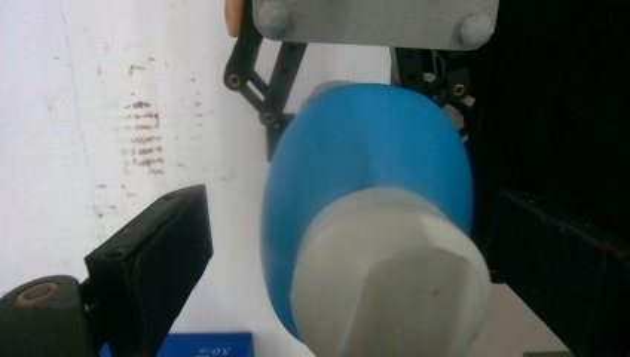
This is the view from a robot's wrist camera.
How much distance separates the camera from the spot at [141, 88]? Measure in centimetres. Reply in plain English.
30.8 cm or so.
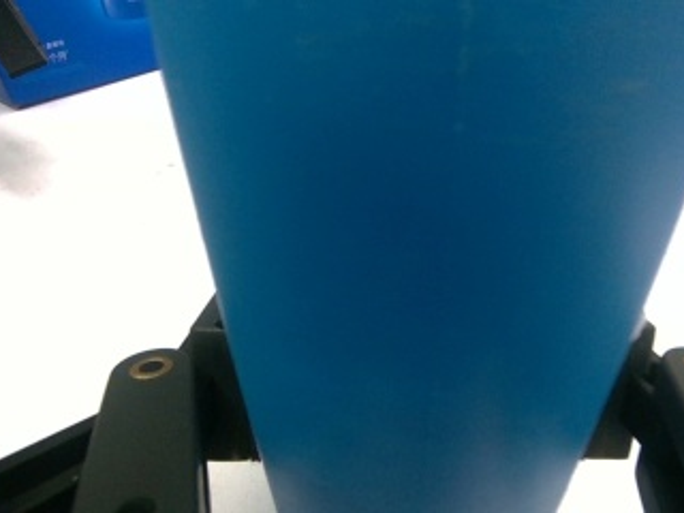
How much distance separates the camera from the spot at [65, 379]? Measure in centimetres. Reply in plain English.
18.2 cm or so.
